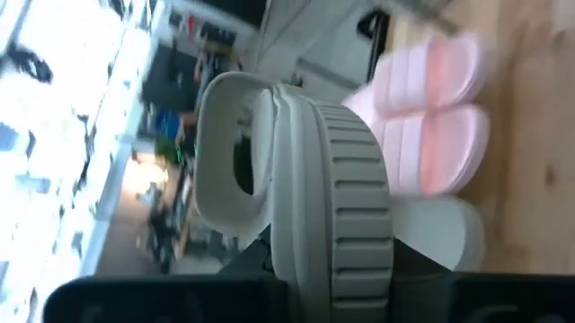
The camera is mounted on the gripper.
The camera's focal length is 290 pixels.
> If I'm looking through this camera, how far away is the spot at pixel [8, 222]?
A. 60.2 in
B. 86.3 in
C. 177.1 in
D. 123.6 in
D
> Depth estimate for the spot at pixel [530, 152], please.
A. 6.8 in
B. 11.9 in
B
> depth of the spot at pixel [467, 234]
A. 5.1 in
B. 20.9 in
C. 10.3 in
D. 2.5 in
C
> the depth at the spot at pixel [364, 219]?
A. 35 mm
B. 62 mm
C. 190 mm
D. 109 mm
B
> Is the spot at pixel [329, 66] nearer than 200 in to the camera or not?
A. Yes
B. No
A
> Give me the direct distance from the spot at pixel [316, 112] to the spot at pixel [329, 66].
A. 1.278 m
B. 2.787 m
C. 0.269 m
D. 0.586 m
B
